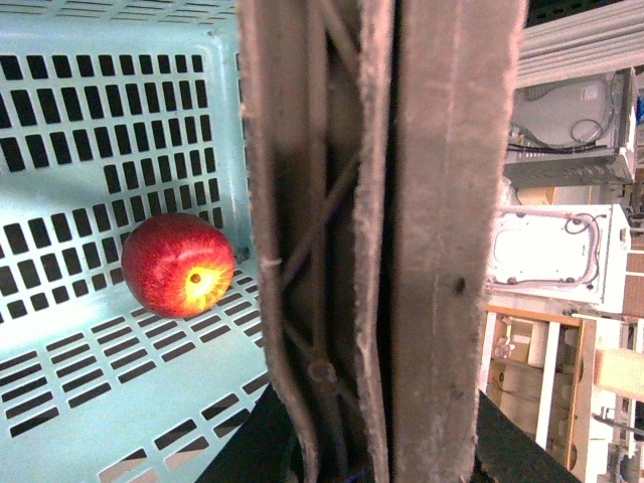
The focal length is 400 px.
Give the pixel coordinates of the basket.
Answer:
(121, 121)

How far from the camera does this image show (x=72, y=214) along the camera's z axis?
26.8 cm

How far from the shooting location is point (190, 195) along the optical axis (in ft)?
1.045

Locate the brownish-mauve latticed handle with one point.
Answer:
(382,242)

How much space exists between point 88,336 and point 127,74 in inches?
7.34

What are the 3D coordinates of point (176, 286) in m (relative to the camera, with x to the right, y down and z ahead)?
(-0.093, 0.026, 0.256)

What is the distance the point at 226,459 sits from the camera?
0.065m

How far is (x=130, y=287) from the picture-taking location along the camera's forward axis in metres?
0.262

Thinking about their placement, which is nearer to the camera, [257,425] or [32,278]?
[257,425]

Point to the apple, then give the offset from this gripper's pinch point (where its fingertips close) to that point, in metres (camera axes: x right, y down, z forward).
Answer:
(179, 264), offset (-0.099, -0.010, 0.154)

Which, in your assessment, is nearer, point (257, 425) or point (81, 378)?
point (257, 425)

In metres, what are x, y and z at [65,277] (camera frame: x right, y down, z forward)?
(-0.178, 0.022, 0.278)

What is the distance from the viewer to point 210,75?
298 mm

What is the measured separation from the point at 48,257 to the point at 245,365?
15.0cm

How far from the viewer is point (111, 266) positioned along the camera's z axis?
0.294 metres

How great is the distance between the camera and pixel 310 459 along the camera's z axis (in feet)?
0.220

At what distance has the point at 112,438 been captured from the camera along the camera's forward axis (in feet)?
0.710

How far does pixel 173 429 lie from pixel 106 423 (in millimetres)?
40

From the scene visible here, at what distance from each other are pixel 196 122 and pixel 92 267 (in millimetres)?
131
